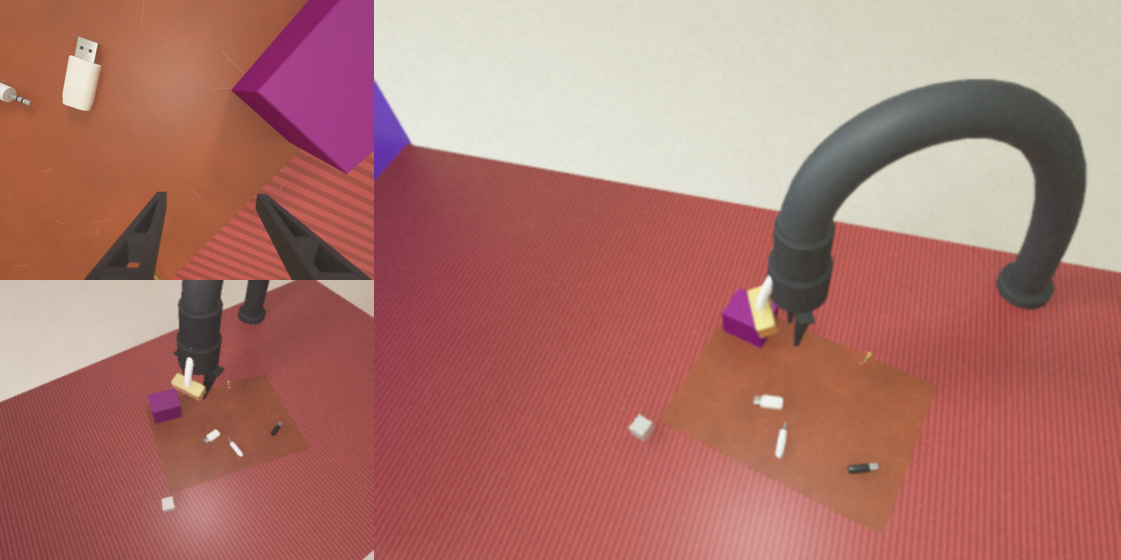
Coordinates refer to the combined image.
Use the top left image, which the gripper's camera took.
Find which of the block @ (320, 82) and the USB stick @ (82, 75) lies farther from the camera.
the USB stick

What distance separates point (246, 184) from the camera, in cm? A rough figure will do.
15 cm

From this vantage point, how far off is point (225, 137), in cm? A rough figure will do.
14 cm

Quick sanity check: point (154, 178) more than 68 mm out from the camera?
yes

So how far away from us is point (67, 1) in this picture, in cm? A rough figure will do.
12 cm

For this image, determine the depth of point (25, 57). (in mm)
128 mm

